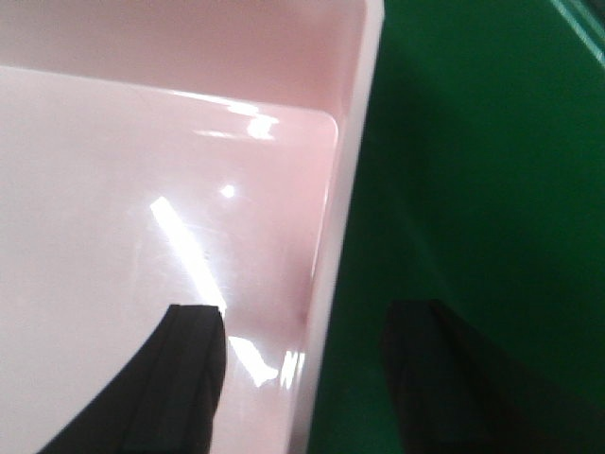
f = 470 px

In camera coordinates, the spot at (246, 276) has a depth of 221 mm.
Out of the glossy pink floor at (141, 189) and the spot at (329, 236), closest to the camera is the spot at (329, 236).
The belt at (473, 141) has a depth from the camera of 231 mm.
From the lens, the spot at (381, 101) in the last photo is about 238 mm away.
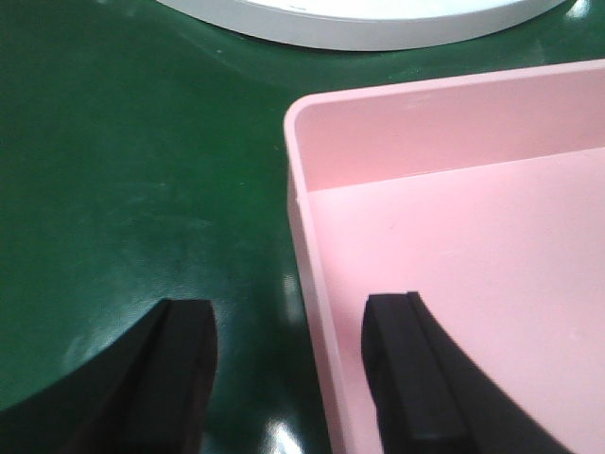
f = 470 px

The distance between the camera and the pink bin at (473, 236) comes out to 292 mm.
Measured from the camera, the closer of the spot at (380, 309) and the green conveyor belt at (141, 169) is the spot at (380, 309).
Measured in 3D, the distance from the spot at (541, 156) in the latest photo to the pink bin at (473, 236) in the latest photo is 77 mm.
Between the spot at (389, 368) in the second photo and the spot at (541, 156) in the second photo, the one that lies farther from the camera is the spot at (541, 156) in the second photo.
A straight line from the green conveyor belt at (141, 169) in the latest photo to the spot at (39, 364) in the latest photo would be 123 mm long.
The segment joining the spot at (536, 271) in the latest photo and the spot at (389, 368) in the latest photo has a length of 239 mm.
